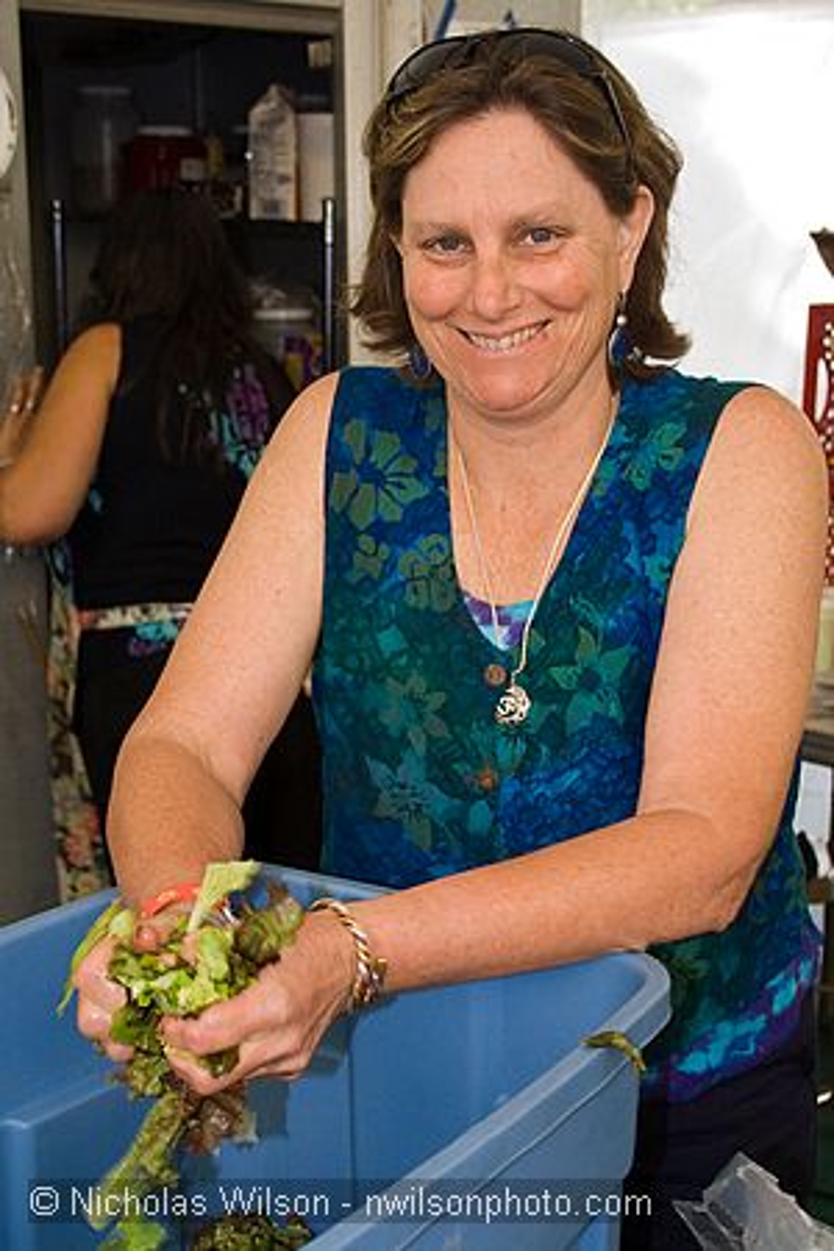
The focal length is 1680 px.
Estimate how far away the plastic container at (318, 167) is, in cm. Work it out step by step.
Opposite edges: (315, 112), (317, 222)
Real size ≈ 23.9 cm
Apparent size = √((317 - 315)² + (222 - 112)²) = 110 px
Distance = focal length · real size / apparent size = 1680 · 23.9 / 110 = 365.0 cm
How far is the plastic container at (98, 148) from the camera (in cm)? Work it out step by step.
Opposite edges: (105, 83), (99, 213)
Real size ≈ 31.5 cm
Apparent size = √((105 - 99)² + (213 - 83)²) = 130 px
Distance = focal length · real size / apparent size = 1680 · 31.5 / 130 = 407.1 cm
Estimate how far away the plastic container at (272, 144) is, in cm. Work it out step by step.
Opposite edges: (271, 85), (274, 221)
Real size ≈ 29.7 cm
Apparent size = √((274 - 271)² + (221 - 85)²) = 136 px
Distance = focal length · real size / apparent size = 1680 · 29.7 / 136 = 366.9 cm
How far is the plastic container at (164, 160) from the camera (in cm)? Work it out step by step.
Opposite edges: (120, 160), (208, 160)
Real size ≈ 20.8 cm
Apparent size = 208 - 120 = 88 px
Distance = focal length · real size / apparent size = 1680 · 20.8 / 88 = 397.1 cm
